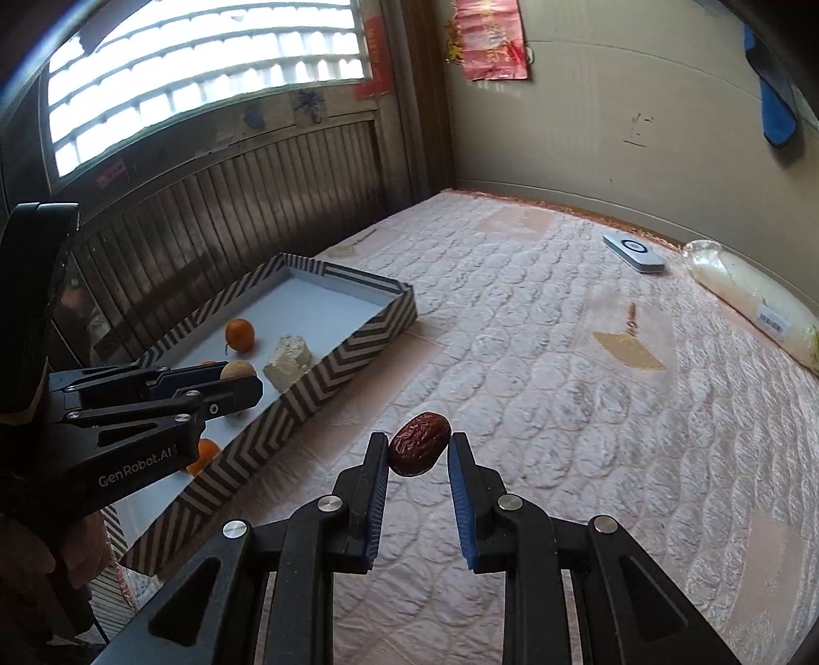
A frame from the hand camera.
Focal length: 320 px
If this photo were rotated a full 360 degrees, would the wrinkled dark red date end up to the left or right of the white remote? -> left
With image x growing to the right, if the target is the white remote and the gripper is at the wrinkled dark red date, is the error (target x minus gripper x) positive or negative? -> positive
